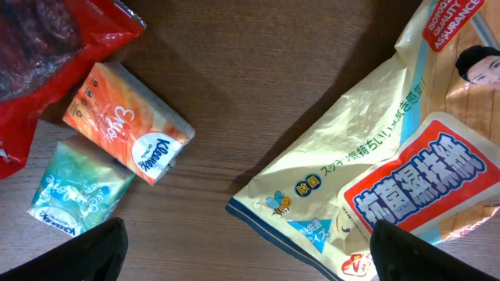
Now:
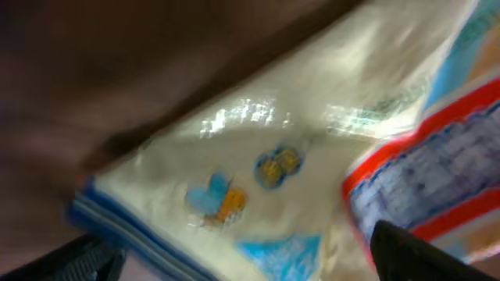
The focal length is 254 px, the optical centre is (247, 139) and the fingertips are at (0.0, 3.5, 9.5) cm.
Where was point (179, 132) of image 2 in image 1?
[262, 172]
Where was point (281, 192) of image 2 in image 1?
[309, 198]
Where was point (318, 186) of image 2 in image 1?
[329, 194]
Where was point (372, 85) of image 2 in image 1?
[352, 136]
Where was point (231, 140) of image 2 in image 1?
[284, 174]
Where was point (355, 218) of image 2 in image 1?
[356, 212]
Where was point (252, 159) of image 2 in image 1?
[294, 182]
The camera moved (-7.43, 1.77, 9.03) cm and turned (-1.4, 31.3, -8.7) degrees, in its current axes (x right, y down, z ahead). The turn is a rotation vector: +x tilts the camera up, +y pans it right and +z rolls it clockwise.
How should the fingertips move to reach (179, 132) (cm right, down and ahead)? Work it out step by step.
In image 1: (262, 172)
Lens distortion: small
With the camera's turn undone = (262, 172) rotated by (1.4, -31.3, 8.7) degrees = (107, 160)
Disparity in x = 107 − 179 = -72 px
Pixels from centre = 107 − 247 = -140 px
Depth = (focal length × move right − pixels from centre × move ahead) ÷ disparity = (254 × (-7.43) − (-140) × 9.03) ÷ (-72) = (-1887.22 − (-1264.2)) ÷ (-72) = -623.02 ÷ (-72) = 8.7 cm
Right of the camera = (x − centre x) × depth ÷ focal length = (179 − 247) × 8.7 ÷ 254 = -2.3 cm
Down from the camera = (y − centre y) × depth ÷ focal length = (132 − 139) × 8.7 ÷ 254 = -0.2 cm
From the fingertips = (right, down, depth) − fingertips = (-2.3, -0.2, 8.7) − (0.0, 3.5, 9.5) = (-2.3, -3.7, -0.8) cm
Between the fingers? no
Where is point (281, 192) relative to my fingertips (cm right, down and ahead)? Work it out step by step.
In image 1: (309, 198)
Lens distortion: small
With the camera's turn undone = (309, 198) rotated by (1.4, -31.3, 8.7) degrees = (157, 191)
Disparity in x = 157 − 281 = -124 px
Pixels from centre = 157 − 247 = -90 px
Depth = (focal length × move right − pixels from centre × move ahead) ÷ disparity = (254 × (-7.43) − (-90) × 9.03) ÷ (-124) = (-1887.22 − (-812.7)) ÷ (-124) = -1074.52 ÷ (-124) = 8.7 cm
Right of the camera = (x − centre x) × depth ÷ focal length = (281 − 247) × 8.7 ÷ 254 = 1.2 cm
Down from the camera = (y − centre y) × depth ÷ focal length = (192 − 139) × 8.7 ÷ 254 = 1.8 cm
From the fingertips = (right, down, depth) − fingertips = (1.2, 1.8, 8.7) − (0.0, 3.5, 9.5) = (1.2, -1.7, -0.8) cm
Between the fingers? no
